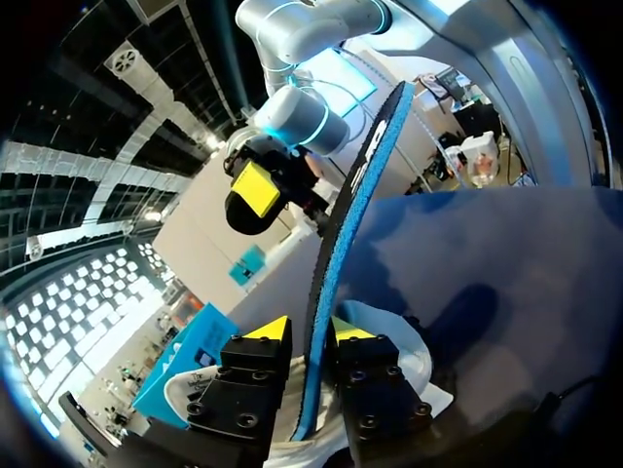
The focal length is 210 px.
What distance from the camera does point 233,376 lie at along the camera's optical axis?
0.062m

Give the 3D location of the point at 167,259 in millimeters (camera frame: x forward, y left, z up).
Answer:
(2206, 1842, -272)

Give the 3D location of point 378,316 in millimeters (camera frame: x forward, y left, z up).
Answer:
(118, -43, -49)

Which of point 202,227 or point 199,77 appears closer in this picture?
point 202,227

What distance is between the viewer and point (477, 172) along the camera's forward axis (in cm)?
132.8

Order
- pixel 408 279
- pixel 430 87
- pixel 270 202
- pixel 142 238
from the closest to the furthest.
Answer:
pixel 270 202 < pixel 408 279 < pixel 430 87 < pixel 142 238

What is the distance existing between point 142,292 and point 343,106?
22.129 feet

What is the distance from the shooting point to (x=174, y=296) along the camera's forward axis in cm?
350.0

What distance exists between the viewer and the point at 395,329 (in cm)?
11.4

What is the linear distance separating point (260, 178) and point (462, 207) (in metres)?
0.323

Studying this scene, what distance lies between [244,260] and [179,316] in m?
3.248

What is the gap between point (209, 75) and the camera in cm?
303.4

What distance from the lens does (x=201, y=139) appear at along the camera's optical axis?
464.9cm

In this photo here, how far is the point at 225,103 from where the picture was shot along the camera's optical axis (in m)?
4.259

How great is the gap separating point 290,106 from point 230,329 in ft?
2.091

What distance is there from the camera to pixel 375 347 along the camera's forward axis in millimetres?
73

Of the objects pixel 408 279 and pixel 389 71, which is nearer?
pixel 408 279

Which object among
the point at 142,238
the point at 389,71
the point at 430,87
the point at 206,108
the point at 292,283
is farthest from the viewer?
the point at 142,238

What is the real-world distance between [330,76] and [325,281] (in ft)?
6.267

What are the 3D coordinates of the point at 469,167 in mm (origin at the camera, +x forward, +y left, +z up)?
(1402, -1484, 665)

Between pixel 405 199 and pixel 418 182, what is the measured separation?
2086 mm

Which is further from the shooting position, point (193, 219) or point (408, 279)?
point (193, 219)

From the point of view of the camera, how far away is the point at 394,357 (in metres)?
0.068
